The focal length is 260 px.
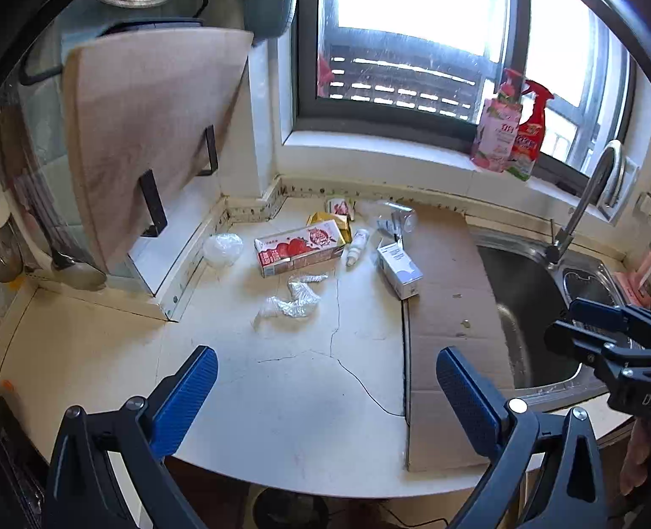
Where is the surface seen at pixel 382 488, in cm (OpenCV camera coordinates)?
(6.3, 23.8, 19.9)

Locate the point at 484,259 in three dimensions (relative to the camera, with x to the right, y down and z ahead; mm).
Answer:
(369, -14, 529)

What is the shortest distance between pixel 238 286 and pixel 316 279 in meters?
0.121

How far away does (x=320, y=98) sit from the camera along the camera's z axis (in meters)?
0.565

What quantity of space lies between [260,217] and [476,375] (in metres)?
0.487

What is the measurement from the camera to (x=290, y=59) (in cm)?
45.4

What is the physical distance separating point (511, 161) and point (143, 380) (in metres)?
0.862

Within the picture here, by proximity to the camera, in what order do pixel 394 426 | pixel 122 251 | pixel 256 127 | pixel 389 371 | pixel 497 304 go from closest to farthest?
pixel 122 251, pixel 394 426, pixel 389 371, pixel 256 127, pixel 497 304

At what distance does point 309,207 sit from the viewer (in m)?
0.544

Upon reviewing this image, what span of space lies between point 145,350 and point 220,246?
7.94 inches

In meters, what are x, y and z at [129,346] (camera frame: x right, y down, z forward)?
(-0.297, 0.121, 0.300)

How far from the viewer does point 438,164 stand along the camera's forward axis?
1.648ft

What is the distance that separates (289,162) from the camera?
1.782ft

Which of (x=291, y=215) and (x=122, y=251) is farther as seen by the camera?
(x=291, y=215)

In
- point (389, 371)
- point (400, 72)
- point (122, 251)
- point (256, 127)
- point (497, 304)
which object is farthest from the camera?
point (497, 304)

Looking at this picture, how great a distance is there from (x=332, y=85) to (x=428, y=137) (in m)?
0.273

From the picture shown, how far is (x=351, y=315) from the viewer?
35.9 centimetres

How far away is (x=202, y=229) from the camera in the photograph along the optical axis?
1.404 ft

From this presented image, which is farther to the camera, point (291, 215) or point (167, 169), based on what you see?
point (291, 215)

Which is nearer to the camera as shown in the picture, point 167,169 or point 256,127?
point 167,169

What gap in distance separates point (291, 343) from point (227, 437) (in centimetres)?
14.7

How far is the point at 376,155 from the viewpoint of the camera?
512 millimetres

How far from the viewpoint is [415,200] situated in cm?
55.9
